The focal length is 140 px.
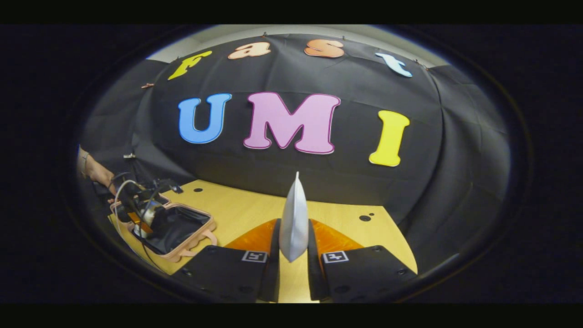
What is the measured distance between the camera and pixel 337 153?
1.830ft

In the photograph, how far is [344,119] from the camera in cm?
48.9

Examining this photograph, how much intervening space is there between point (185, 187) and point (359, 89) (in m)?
1.092

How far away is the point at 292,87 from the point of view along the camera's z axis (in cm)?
46.1

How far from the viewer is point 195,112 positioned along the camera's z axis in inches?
19.37

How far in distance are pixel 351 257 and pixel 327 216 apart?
1.754 ft

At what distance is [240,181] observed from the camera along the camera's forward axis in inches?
27.42

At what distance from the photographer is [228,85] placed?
46.1cm

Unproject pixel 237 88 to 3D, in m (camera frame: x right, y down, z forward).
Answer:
(-0.254, -0.464, 0.476)

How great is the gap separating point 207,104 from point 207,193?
20.98 inches

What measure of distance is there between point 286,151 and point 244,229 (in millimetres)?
395

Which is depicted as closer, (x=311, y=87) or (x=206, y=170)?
(x=311, y=87)

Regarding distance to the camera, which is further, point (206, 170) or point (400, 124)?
point (206, 170)

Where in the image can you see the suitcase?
[191,237]

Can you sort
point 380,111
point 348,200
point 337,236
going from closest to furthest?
point 337,236
point 380,111
point 348,200

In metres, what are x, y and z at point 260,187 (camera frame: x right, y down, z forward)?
(-0.162, 0.075, 0.695)

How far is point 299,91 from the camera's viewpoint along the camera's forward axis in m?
0.466

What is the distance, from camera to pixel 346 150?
0.545m
